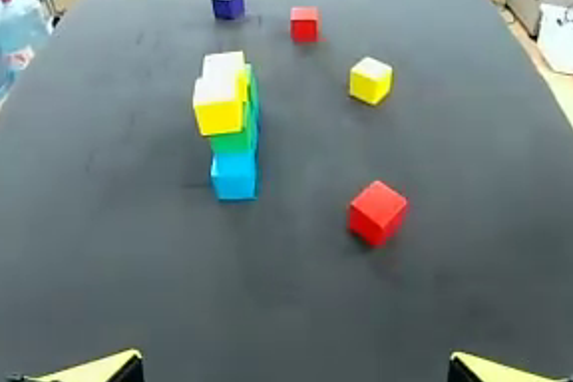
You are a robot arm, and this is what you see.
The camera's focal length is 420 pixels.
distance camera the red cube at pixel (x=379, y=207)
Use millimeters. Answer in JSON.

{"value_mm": 293}

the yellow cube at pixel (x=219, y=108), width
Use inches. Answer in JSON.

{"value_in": 1.3}

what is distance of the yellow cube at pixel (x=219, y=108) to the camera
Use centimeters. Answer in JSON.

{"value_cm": 28.1}

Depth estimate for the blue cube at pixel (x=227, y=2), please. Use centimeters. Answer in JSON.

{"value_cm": 49.0}

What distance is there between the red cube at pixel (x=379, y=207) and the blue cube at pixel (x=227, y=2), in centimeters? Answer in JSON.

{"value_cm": 35.9}

